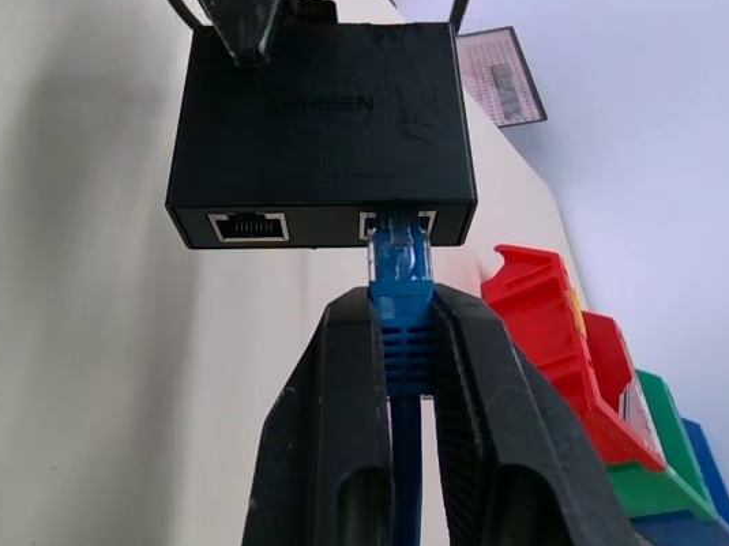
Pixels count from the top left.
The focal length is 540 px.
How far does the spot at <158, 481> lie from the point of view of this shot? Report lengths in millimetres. 177 mm
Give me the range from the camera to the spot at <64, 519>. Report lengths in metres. 0.148 m
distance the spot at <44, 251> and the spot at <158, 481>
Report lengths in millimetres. 86 mm
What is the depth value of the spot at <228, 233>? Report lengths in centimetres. 11.4 cm
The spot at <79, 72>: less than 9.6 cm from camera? No
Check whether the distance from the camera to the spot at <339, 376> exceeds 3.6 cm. Yes
